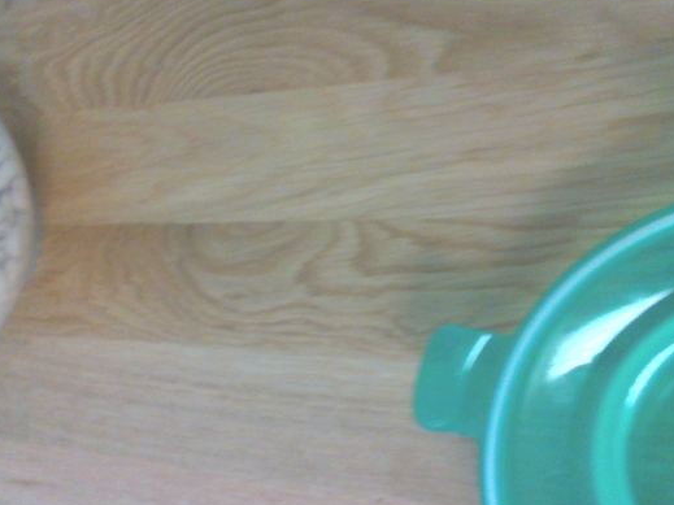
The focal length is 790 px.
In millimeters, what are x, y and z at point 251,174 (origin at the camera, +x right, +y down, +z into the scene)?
(-35, -32, 320)

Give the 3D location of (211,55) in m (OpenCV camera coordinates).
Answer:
(-0.052, -0.082, 0.330)

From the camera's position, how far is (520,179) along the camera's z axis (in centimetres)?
27.0

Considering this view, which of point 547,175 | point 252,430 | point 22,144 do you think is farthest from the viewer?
point 22,144

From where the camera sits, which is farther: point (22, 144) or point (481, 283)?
point (22, 144)

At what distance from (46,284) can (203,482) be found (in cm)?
12.2

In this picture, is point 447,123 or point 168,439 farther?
point 168,439

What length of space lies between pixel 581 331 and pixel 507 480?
5.2 cm

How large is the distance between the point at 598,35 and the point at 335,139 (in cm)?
9.9

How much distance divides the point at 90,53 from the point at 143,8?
35 mm

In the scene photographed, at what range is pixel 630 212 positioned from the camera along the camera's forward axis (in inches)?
9.96

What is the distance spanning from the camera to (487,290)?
0.27m

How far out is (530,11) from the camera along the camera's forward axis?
0.27m

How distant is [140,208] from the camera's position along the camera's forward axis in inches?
13.58

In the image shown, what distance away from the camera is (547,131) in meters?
0.27

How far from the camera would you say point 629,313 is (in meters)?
0.25

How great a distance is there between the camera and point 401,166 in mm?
289

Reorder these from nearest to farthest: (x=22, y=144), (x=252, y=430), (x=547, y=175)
(x=547, y=175)
(x=252, y=430)
(x=22, y=144)

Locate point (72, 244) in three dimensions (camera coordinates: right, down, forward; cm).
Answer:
(-12.2, -0.4, 36.3)

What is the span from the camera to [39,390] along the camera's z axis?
0.37 m

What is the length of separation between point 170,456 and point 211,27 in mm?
182

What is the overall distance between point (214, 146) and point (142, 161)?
0.128 ft
